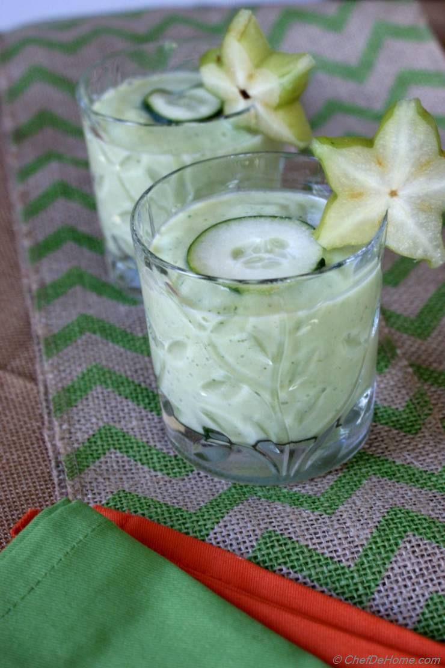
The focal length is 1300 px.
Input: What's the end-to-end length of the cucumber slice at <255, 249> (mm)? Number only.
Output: 44
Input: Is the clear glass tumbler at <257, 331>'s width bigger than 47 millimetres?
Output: Yes
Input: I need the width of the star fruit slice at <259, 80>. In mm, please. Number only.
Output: 53
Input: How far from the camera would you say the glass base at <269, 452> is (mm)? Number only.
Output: 452
